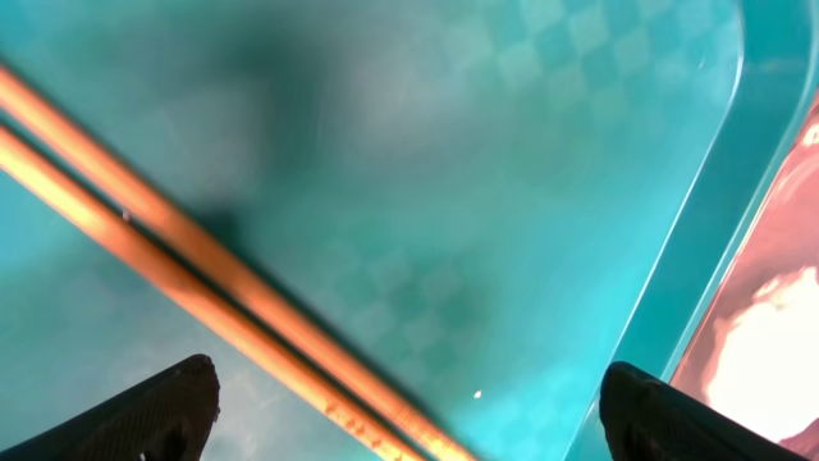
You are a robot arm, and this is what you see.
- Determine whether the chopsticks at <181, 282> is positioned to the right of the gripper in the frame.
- Nope.
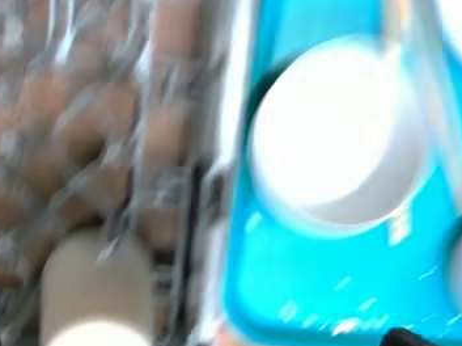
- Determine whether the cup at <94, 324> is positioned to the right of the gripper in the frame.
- Nope.
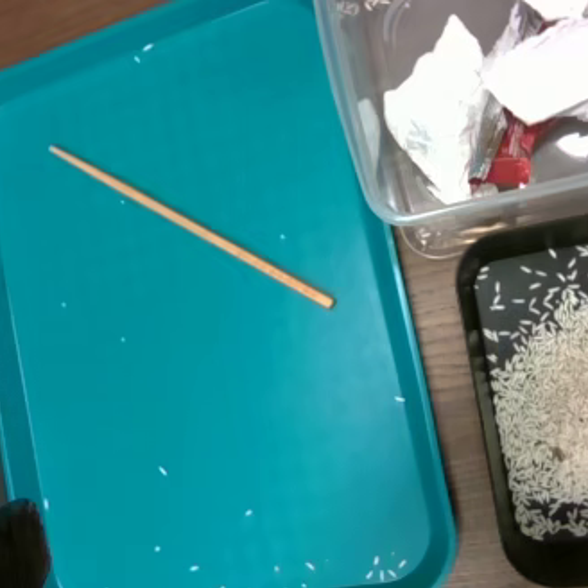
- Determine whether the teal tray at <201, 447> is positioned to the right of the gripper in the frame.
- Nope.
